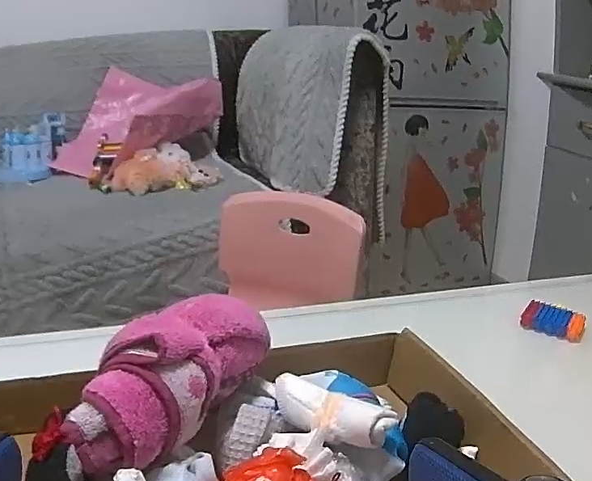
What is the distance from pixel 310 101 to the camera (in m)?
1.187

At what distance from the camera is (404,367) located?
0.443 metres

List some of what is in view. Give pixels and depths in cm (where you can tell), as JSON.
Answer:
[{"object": "pink fleece roll", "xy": [181, 384], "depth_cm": 28.7}, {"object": "cardboard box", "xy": [454, 398]}]

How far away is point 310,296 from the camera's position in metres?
1.012

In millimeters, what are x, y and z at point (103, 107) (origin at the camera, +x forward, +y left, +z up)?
(1496, 490, 356)

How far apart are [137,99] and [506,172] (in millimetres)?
1015

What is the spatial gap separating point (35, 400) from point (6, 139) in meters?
1.228

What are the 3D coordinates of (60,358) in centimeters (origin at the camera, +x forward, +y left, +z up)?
(48.9, 20.3, -10.1)

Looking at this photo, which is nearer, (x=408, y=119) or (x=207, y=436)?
(x=207, y=436)

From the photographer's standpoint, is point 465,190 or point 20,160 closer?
point 20,160

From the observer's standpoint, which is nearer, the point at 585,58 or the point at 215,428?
the point at 215,428

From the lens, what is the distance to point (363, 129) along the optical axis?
123.8 centimetres

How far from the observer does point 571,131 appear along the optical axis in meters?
1.365

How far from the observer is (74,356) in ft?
1.620

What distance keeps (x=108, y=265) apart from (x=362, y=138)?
57.2cm

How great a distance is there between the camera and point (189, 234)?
45.20 inches

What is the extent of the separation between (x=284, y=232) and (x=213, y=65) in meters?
0.794

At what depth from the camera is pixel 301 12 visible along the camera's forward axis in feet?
5.538
